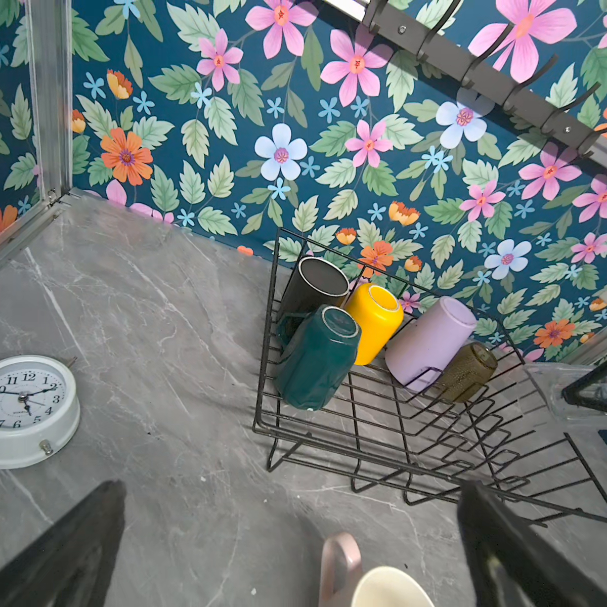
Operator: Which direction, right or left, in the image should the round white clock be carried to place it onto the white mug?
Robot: right
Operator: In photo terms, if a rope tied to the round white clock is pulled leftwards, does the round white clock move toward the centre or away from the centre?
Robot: away from the centre
